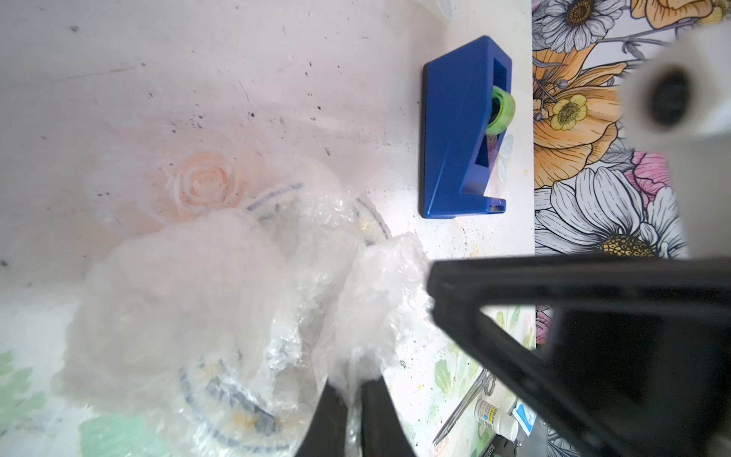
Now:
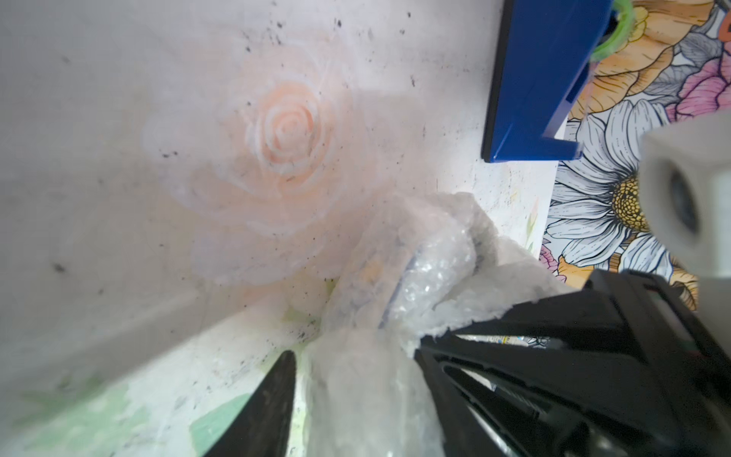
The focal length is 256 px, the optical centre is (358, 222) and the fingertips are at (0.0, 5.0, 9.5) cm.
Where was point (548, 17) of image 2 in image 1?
[451, 105]
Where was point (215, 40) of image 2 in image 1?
[148, 126]
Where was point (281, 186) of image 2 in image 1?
[194, 220]
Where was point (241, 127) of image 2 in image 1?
[163, 179]
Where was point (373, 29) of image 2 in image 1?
[284, 117]
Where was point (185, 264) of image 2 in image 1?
[102, 273]
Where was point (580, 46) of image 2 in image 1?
[473, 123]
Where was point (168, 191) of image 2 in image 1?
[97, 218]
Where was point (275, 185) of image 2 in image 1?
[189, 220]
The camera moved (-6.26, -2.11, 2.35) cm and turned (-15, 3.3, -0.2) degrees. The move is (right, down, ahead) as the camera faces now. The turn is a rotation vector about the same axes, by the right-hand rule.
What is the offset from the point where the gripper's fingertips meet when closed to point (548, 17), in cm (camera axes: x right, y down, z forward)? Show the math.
In image 1: (451, 105)
Lens distortion: small
With the camera's turn undone = (451, 105) rotated by (15, -3.3, 0.2) degrees = (450, 15)
Disparity in x = 450 - 548 = -98 px
Pixels from centre = 450 - 358 = 92 px
Depth = (focal length * move right - pixels from centre * move ahead) / disparity = (256 * (-6.26) - 92 * 2.35) / (-98) = (-1602.56 - 216.2) / (-98) = -1818.76 / (-98) = 18.6 cm
Right of the camera ~ 13.9 cm
Down from the camera ~ -13.9 cm
Offset = (right, down, depth) - fingertips = (13.9, -13.9, 18.6) - (0.0, 5.0, 9.5) = (13.9, -18.9, 9.1) cm
Is that point where the fingertips would close? no
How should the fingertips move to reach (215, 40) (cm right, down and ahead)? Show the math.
In image 1: (148, 126)
Lens distortion: small
With the camera's turn undone = (148, 126) rotated by (15, -3.3, 0.2) degrees = (86, 29)
Disparity in x = 86 - 215 = -129 px
Pixels from centre = 86 - 358 = -272 px
Depth = (focal length * move right - pixels from centre * move ahead) / disparity = (256 * (-6.26) - (-272) * 2.35) / (-129) = (-1602.56 - (-639.2)) / (-129) = -963.36 / (-129) = 7.5 cm
Right of the camera ~ -4.2 cm
Down from the camera ~ -5.0 cm
Offset = (right, down, depth) - fingertips = (-4.2, -5.0, 7.5) - (0.0, 5.0, 9.5) = (-4.2, -10.0, -2.0) cm
Is that point where the fingertips would close? no
